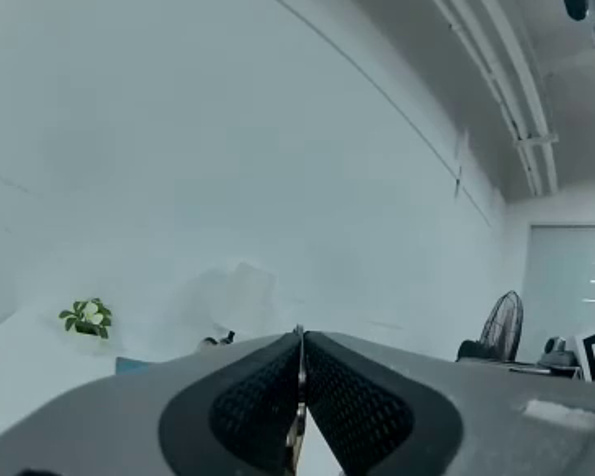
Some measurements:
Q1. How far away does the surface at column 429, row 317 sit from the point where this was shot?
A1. 149.2 centimeters

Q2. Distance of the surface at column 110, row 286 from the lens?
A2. 61.9 centimeters

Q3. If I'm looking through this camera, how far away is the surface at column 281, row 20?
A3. 83.7 centimeters

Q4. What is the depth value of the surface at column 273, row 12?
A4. 81.5 centimeters

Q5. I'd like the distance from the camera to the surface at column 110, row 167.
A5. 59.8 centimeters

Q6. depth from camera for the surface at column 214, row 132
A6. 75.0 centimeters

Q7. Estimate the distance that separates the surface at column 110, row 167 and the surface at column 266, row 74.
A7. 65.4 centimeters

